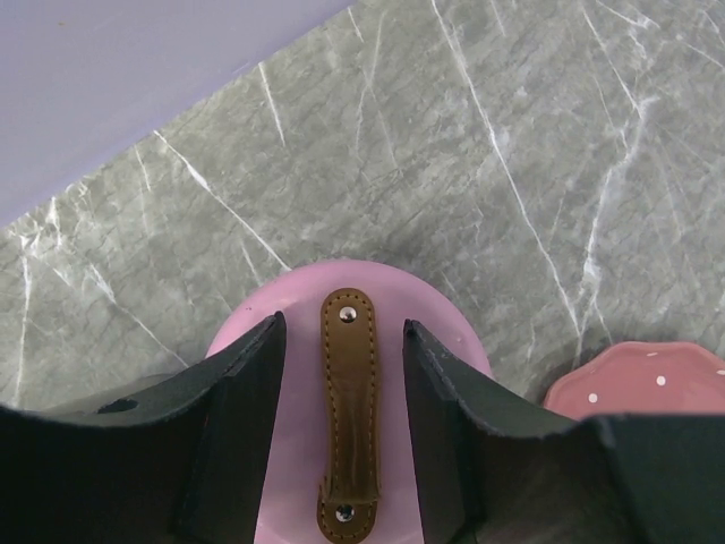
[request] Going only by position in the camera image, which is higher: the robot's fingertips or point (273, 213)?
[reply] Point (273, 213).
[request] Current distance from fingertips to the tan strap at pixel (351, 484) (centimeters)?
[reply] Approximately 5 cm.
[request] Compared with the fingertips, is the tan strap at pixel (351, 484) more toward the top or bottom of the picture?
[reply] Bottom.
